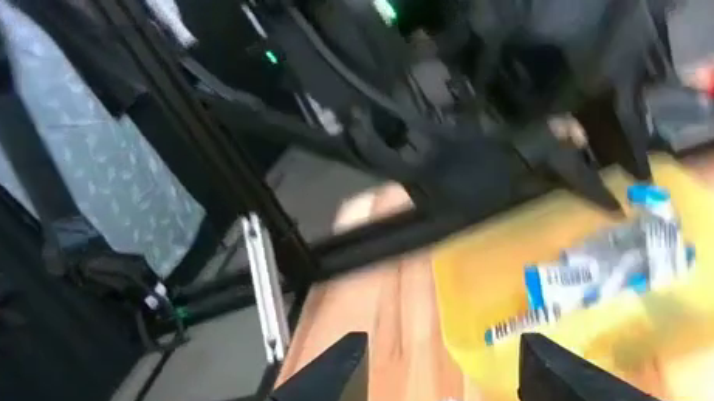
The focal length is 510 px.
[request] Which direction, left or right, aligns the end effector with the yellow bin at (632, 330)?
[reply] Right
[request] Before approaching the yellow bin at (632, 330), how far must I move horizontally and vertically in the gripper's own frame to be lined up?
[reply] Right 12.7 centimetres; down 8.3 centimetres
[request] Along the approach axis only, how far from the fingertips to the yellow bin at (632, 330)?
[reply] 18.0 centimetres
